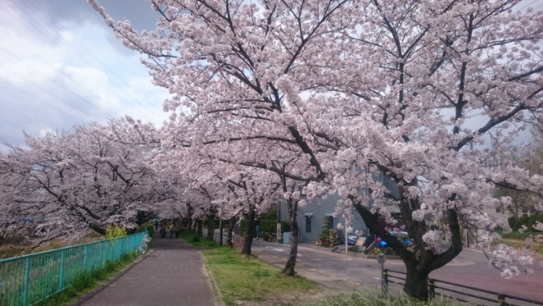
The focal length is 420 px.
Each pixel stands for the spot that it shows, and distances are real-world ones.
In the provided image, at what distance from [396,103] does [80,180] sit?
19.5m

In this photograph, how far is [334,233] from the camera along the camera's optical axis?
3297cm

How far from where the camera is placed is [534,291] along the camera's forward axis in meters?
14.5

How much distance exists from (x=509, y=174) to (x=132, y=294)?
8.87m

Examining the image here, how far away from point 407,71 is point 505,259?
374 centimetres

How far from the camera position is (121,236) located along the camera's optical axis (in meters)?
18.6

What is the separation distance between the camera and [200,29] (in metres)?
7.32

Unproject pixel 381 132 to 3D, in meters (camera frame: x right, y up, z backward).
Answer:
(1.57, 0.30, -5.99)

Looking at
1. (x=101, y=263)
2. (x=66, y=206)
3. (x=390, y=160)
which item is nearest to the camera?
(x=390, y=160)

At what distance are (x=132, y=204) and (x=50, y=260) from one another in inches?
634

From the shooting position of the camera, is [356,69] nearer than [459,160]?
No

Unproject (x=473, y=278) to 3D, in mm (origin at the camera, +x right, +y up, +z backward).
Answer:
(8573, -5330, -17797)

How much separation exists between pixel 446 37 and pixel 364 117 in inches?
103

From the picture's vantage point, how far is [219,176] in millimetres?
15406

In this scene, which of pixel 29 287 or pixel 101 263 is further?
pixel 101 263

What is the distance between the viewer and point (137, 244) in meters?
22.3

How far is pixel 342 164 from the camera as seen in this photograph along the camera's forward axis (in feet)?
20.4

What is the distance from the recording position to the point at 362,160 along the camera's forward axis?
245 inches

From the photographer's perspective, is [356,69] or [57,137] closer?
[356,69]

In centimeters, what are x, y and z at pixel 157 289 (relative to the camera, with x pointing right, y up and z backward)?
(-309, -371, -1136)

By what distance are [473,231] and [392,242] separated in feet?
4.53

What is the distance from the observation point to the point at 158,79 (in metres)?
9.08

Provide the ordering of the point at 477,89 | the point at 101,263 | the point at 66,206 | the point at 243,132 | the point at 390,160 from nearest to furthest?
the point at 390,160 → the point at 477,89 → the point at 243,132 → the point at 101,263 → the point at 66,206
